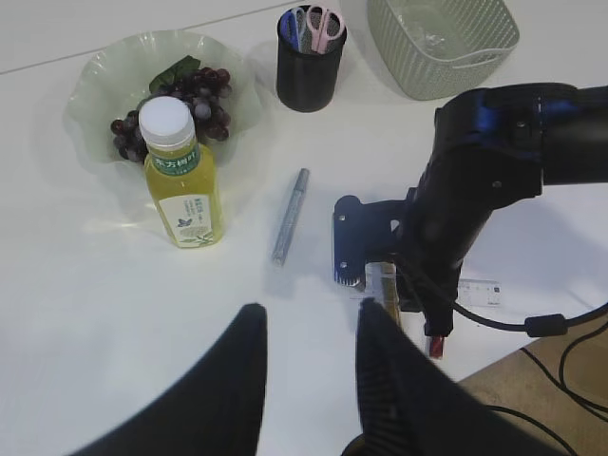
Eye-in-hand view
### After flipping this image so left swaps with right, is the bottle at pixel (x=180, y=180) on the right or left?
Right.

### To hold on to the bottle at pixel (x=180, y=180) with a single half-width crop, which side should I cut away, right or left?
Right.

